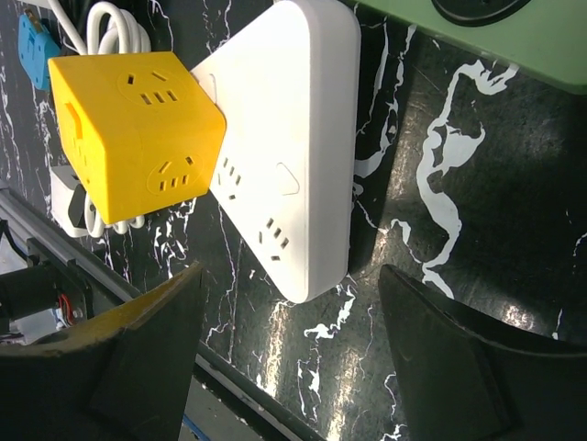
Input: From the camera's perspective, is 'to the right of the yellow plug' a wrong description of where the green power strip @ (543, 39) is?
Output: no
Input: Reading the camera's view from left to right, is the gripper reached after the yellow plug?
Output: yes
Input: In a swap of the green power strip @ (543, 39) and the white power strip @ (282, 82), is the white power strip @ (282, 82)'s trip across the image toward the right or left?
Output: right
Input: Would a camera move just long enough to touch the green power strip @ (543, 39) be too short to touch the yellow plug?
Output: yes
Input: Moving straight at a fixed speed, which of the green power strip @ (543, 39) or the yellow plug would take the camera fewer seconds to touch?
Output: the green power strip
